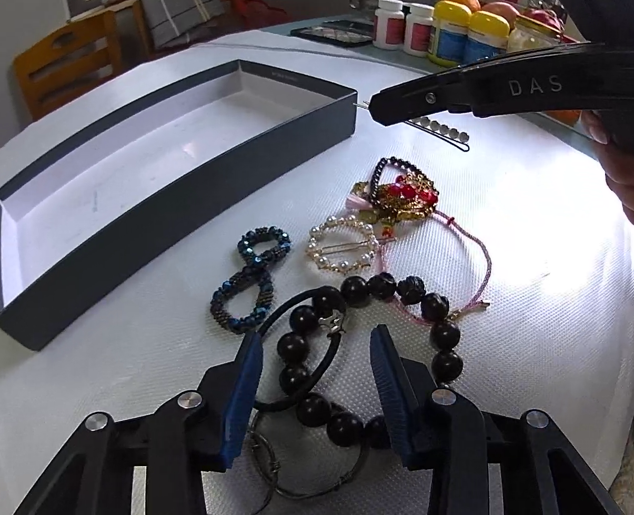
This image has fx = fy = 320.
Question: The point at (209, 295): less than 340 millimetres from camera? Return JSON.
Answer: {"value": true}

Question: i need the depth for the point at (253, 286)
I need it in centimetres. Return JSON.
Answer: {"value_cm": 16.8}

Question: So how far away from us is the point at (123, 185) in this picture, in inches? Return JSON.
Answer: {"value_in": 8.8}

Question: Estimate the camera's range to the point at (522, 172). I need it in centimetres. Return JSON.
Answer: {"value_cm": 23.9}

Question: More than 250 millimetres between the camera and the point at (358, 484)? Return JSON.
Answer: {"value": false}

